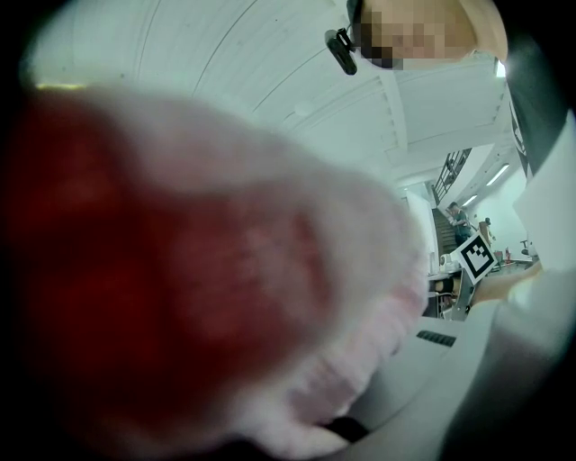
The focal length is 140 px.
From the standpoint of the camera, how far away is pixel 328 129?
1.940m

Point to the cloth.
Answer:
(269,269)
